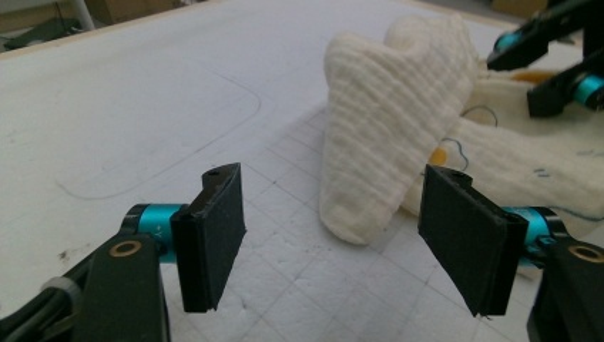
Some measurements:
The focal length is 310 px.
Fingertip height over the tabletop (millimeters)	49
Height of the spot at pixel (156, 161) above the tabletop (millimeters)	0
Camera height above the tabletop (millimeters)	133
